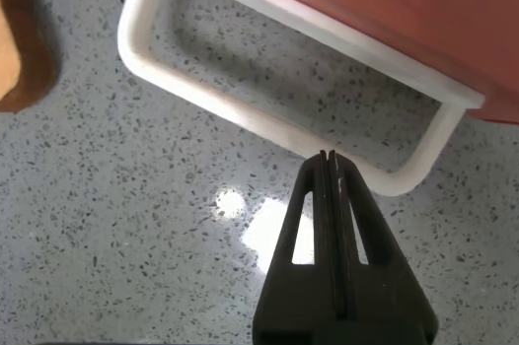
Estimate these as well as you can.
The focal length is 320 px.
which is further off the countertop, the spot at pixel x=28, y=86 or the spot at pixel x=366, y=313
the spot at pixel x=366, y=313
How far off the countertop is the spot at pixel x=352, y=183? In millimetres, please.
82mm
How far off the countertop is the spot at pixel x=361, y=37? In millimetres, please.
58mm
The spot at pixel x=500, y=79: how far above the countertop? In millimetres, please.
78mm
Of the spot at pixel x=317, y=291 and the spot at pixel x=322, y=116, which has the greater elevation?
the spot at pixel x=317, y=291
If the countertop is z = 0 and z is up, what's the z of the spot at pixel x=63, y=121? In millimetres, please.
0mm
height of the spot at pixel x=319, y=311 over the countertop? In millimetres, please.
127mm
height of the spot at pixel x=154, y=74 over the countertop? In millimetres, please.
44mm
